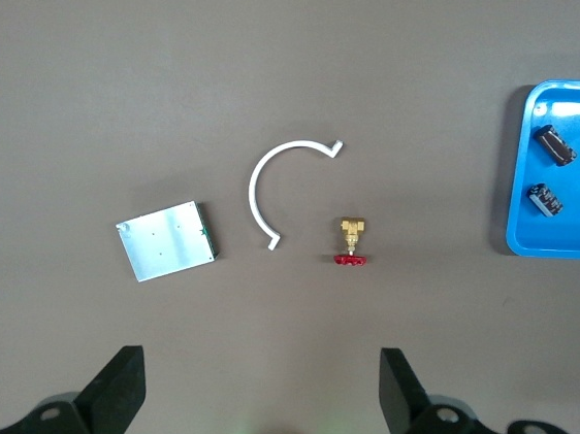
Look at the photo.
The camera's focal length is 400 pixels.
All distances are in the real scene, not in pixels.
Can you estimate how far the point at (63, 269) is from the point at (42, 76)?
12.2 in
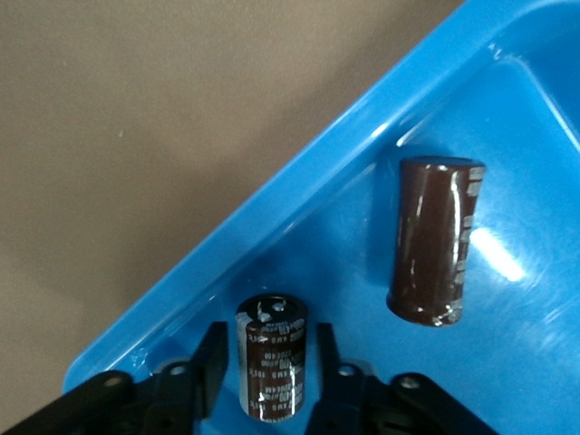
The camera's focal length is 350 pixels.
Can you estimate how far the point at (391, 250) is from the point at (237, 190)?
2.8 in
